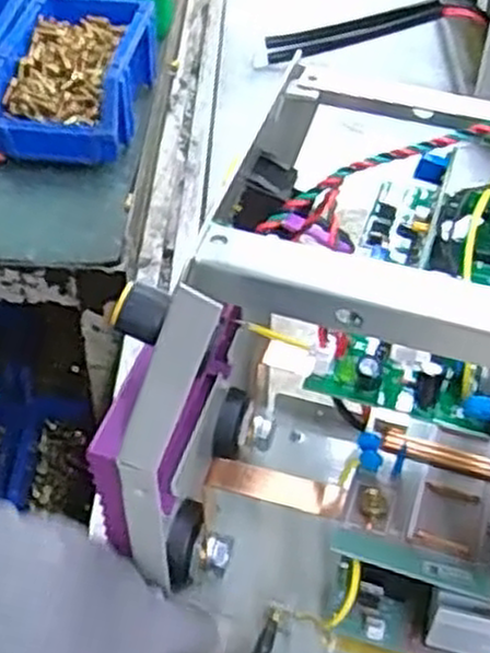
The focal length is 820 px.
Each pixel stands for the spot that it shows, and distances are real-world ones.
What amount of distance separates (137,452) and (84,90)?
1.345 ft

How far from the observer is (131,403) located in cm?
28.8

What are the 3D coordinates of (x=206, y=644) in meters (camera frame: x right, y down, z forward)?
(-0.015, 0.123, 0.332)

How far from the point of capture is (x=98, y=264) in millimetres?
542

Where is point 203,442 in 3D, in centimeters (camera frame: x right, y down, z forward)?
(-2.1, 5.8, 42.7)

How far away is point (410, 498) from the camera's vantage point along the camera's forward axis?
1.102 ft

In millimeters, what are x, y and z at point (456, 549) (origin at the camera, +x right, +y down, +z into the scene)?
(81, 84, 320)

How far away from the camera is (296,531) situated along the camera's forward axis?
413mm

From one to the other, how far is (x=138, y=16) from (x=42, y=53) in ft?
0.277

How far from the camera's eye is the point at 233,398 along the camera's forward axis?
43.3cm

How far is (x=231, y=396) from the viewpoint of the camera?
0.434 metres

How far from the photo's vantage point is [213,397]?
41.9 centimetres

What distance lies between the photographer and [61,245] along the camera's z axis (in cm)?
55.8

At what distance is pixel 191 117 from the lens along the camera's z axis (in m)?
0.727
